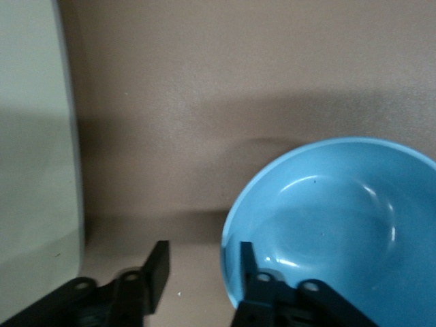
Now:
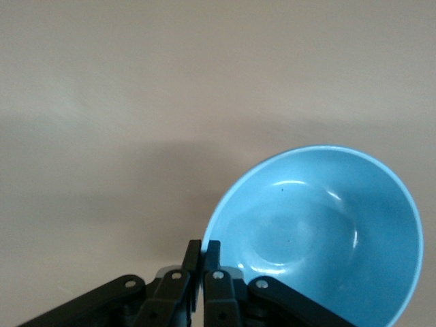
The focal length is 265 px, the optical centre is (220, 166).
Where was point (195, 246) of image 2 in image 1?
on the gripper
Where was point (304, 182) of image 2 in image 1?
moved
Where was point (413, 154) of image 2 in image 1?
out of view
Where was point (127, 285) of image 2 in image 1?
on the gripper
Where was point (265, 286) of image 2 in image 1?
on the gripper
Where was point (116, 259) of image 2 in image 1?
out of view
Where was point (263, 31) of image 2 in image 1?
out of view
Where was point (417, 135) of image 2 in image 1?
out of view
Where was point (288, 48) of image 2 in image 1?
out of view
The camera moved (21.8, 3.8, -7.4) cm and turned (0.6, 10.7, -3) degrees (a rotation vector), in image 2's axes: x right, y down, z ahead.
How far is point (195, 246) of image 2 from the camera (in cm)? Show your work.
In image 1: it moves with the camera, so can't triangulate
Depth by eye ~ 15.0 cm
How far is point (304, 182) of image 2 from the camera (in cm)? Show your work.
In image 1: it moved, so can't triangulate
Depth by eye ~ 18.4 cm
